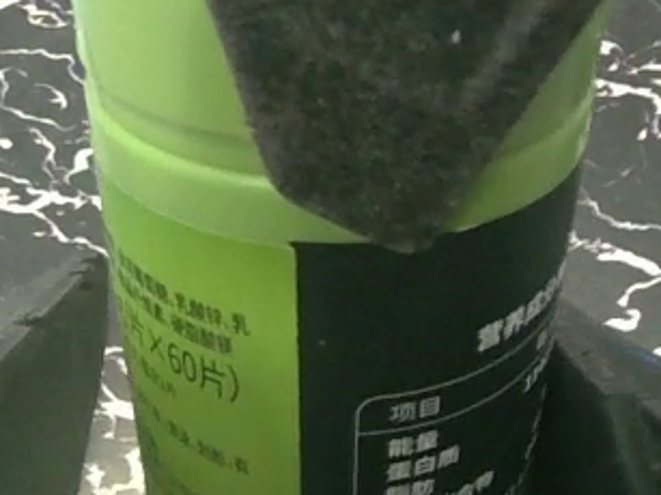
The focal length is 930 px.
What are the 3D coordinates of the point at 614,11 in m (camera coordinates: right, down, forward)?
(0.155, -0.129, 0.503)

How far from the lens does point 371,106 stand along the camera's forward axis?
61 millimetres

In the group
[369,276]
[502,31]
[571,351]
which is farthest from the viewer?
[571,351]

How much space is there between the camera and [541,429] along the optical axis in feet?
0.39

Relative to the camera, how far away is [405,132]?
6.2 centimetres

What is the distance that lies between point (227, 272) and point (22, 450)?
5.0cm

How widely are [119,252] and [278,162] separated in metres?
0.03

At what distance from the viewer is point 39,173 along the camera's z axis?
0.48 meters

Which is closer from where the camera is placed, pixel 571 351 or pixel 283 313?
pixel 283 313

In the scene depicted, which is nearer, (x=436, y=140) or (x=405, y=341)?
(x=436, y=140)

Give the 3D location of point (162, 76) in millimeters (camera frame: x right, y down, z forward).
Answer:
(-13, -13, 72)

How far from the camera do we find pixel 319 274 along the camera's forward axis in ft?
0.26

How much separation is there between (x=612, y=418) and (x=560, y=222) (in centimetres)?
2.3

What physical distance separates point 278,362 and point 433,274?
0.055 ft

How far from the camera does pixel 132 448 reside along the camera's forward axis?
0.39 metres

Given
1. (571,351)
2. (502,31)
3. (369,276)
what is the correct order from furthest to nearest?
1. (571,351)
2. (369,276)
3. (502,31)

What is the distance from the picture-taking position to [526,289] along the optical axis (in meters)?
0.09

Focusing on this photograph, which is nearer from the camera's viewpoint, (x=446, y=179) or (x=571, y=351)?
(x=446, y=179)

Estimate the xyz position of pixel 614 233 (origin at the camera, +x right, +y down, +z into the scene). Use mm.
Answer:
(129, -7, 427)

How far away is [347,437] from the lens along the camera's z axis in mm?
90

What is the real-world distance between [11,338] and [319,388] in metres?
0.04

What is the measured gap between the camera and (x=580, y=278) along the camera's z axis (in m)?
0.42
